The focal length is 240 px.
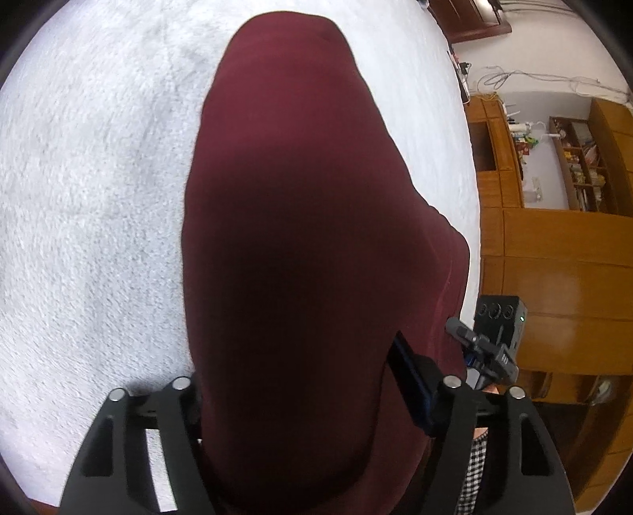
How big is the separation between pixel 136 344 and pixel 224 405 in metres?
0.049

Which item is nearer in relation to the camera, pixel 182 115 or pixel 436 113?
pixel 182 115

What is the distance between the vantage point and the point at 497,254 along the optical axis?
1.161 m

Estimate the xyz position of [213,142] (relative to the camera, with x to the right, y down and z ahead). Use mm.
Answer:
(-44, -55, 89)

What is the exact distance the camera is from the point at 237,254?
3.32 inches

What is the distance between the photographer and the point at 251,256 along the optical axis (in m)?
0.085

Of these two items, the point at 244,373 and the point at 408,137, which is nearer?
the point at 244,373

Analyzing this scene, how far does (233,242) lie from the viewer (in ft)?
0.277

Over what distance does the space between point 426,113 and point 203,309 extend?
1.498 ft

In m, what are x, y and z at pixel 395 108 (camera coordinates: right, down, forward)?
(0.107, -0.210, 0.255)

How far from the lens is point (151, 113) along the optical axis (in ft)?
0.251

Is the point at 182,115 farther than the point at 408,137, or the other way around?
the point at 408,137

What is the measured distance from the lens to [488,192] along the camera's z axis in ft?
4.016

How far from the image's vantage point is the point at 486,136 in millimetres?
1225

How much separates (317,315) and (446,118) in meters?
0.598

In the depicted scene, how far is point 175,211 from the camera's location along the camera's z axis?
93 mm

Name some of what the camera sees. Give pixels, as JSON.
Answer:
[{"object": "red pants", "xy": [301, 246]}, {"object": "white bed", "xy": [87, 206]}]

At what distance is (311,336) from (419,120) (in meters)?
0.382
